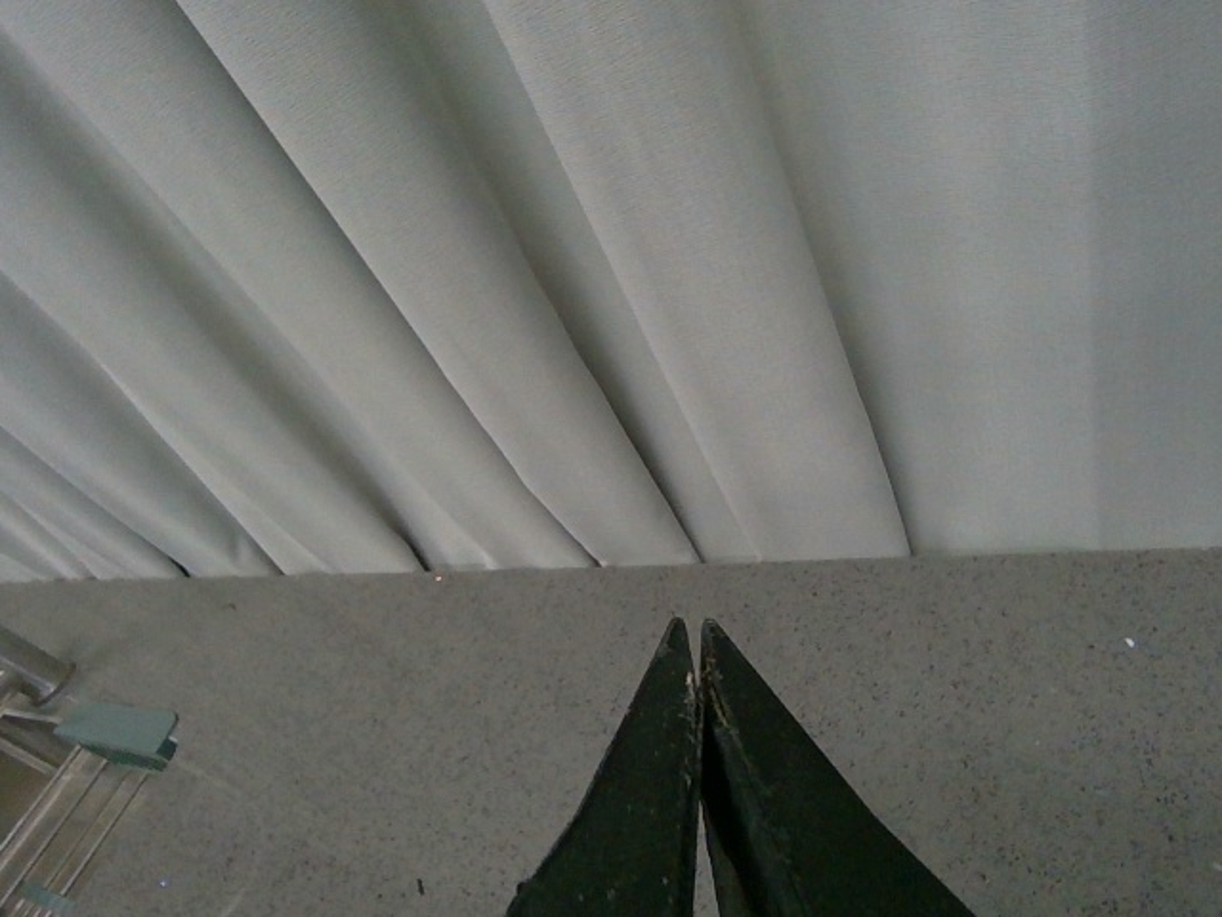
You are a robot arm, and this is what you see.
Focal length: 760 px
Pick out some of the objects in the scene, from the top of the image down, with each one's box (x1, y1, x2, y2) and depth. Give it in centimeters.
- gray curtain: [0, 0, 1222, 579]; 42.7 cm
- metal cylinder: [0, 627, 76, 705]; 80.5 cm

